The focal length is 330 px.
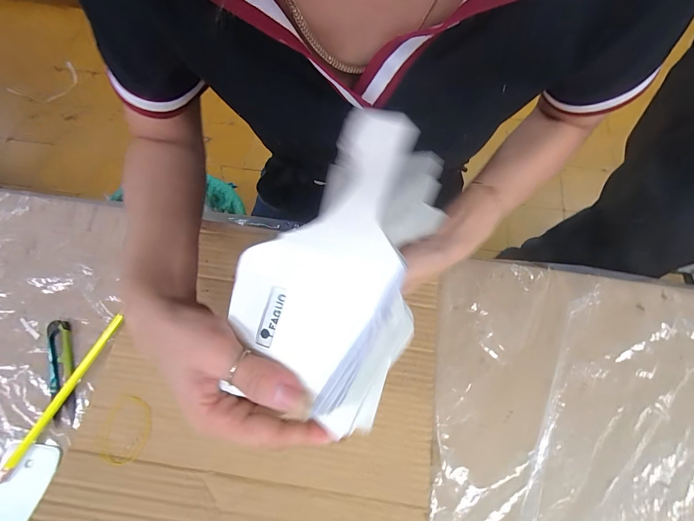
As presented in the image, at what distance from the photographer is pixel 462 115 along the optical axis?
0.24 m

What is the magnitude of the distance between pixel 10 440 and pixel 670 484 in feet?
1.91

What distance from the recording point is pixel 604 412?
302 mm

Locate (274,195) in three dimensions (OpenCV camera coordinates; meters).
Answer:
(-0.098, -0.087, 0.445)

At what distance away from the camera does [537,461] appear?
0.912 ft

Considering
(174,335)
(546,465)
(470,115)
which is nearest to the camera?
(174,335)

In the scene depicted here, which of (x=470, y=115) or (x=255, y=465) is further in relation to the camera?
(x=255, y=465)

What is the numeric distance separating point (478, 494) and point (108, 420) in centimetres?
32.7

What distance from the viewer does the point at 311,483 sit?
281mm

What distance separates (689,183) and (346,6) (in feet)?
1.49

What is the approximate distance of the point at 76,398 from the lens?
1.012ft

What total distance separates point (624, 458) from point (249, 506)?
326 mm

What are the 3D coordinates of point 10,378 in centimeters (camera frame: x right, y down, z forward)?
(-32.0, 11.2, 31.4)

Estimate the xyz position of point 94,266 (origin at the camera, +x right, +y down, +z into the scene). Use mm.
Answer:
(-267, 7, 350)

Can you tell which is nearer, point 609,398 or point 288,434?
point 288,434

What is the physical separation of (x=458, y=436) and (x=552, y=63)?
0.29 m

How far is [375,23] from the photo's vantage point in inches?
7.65

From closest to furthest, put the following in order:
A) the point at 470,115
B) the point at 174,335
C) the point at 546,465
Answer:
1. the point at 174,335
2. the point at 470,115
3. the point at 546,465

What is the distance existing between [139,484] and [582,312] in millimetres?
432

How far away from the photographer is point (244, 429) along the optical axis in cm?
19.2

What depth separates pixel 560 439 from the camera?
293mm

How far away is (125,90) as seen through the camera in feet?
0.88

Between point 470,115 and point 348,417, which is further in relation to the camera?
point 470,115
